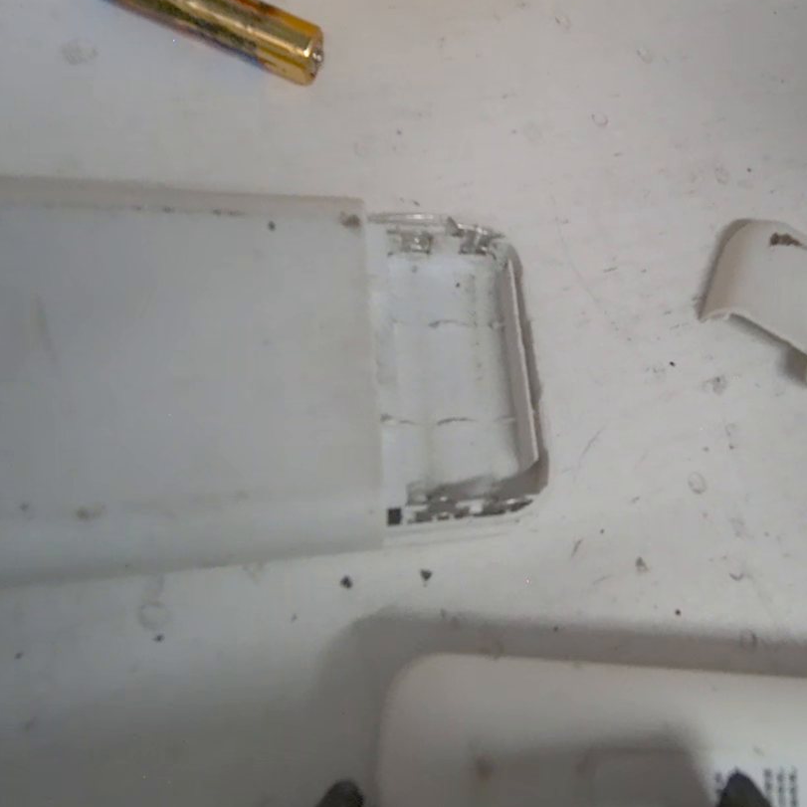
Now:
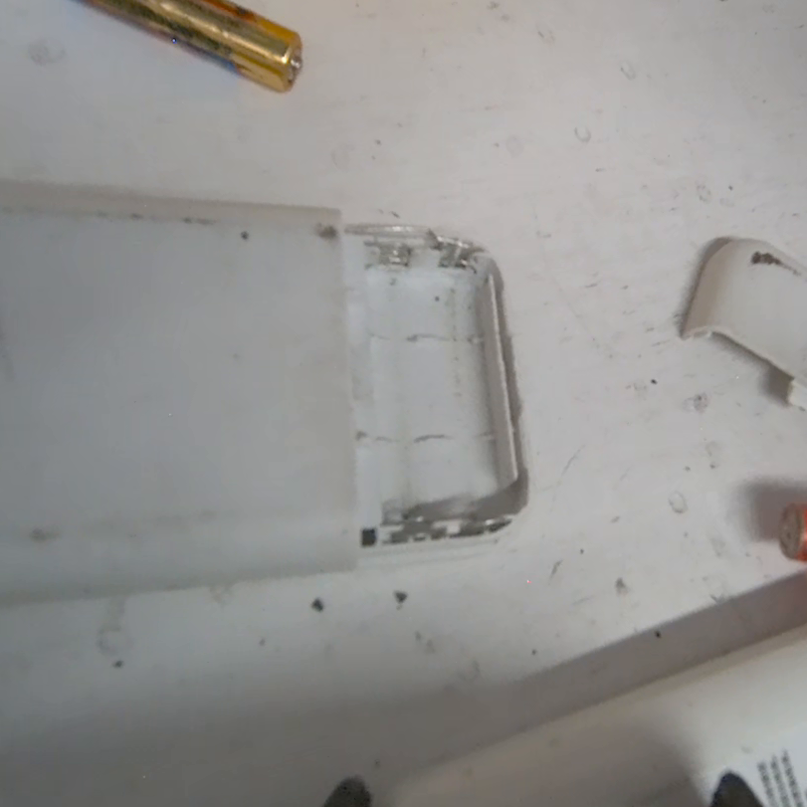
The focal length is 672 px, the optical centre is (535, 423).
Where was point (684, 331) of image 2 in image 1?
[702, 314]
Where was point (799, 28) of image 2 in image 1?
out of view
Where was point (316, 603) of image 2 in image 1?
[345, 580]
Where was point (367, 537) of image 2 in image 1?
[393, 517]
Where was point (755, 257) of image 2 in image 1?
[774, 238]
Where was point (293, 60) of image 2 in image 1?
[314, 53]
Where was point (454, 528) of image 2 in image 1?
[476, 508]
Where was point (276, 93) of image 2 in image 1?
[298, 86]
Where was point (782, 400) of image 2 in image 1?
[801, 381]
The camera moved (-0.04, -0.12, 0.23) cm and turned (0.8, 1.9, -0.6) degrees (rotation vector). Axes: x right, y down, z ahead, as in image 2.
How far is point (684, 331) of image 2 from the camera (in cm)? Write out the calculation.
Match in image 1: (702, 314)
Lens distortion: small
With the camera's turn undone = (702, 314) rotated by (-0.8, -1.9, 0.6) degrees = (679, 326)
Shift in x = 679 - 684 = -5 px, too small to triangulate
Estimated depth: about 14.0 cm
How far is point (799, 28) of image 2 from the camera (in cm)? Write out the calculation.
Match in image 1: out of view, so can't triangulate
Estimated depth: about 18.8 cm
